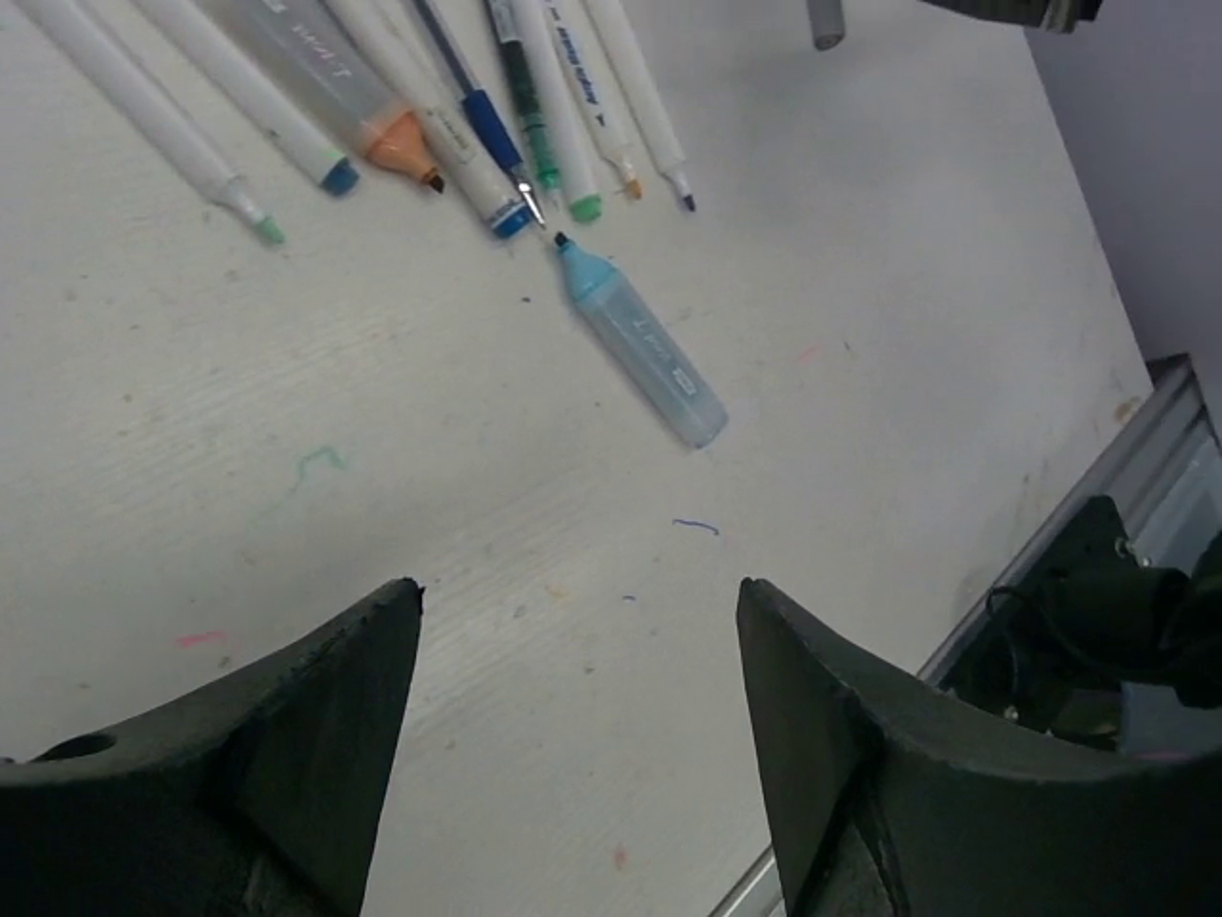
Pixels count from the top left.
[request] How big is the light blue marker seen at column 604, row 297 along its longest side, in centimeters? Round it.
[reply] 10 centimeters, roughly.
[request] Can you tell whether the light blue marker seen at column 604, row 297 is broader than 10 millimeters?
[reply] yes
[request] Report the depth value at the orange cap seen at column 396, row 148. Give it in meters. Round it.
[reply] Estimated at 0.25 meters.
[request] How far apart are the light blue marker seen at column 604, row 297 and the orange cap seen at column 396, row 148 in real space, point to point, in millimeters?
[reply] I'd say 89 millimeters.
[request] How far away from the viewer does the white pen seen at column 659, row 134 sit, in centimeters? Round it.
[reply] About 32 centimeters from the camera.
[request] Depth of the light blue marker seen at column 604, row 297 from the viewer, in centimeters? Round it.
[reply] Its depth is about 29 centimeters.
